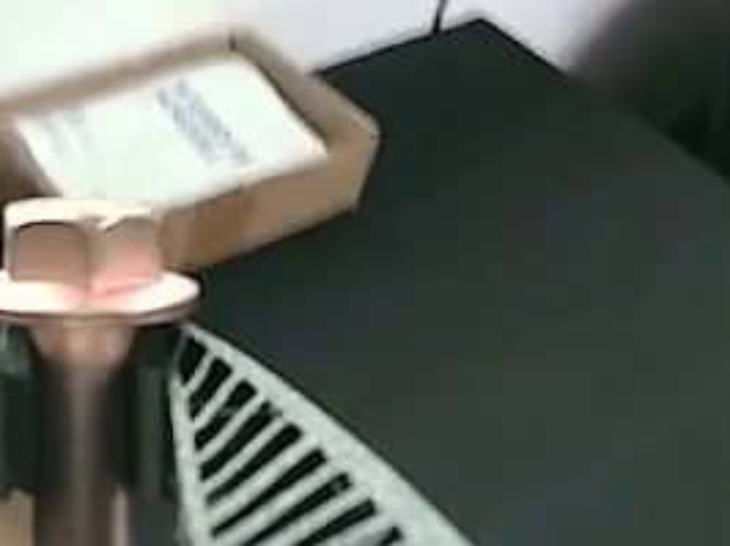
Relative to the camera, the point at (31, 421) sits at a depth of 12.0 cm.
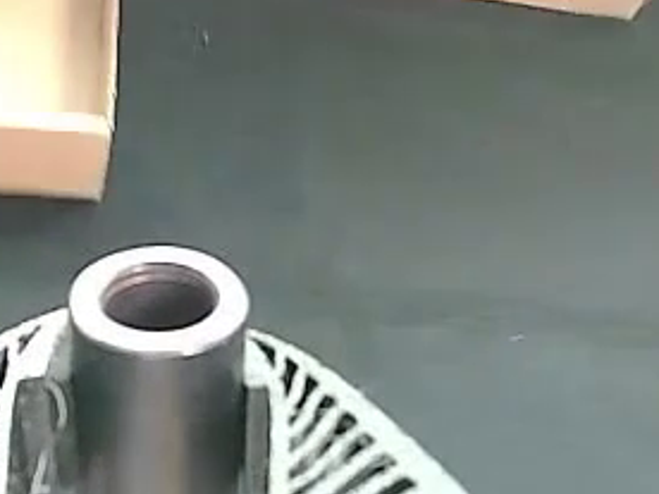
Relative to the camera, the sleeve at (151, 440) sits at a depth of 11.9 cm.
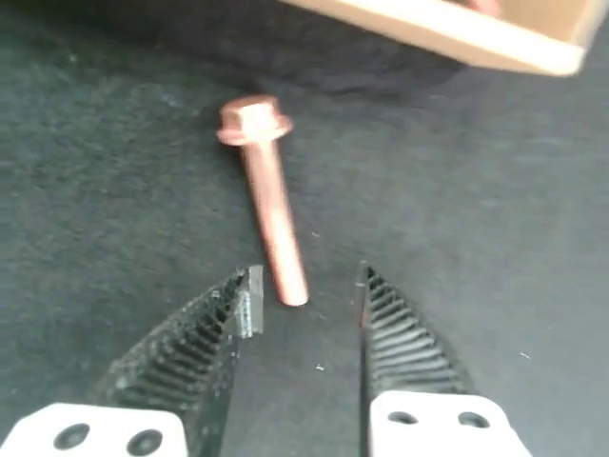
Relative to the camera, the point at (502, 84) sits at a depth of 13.9 cm.
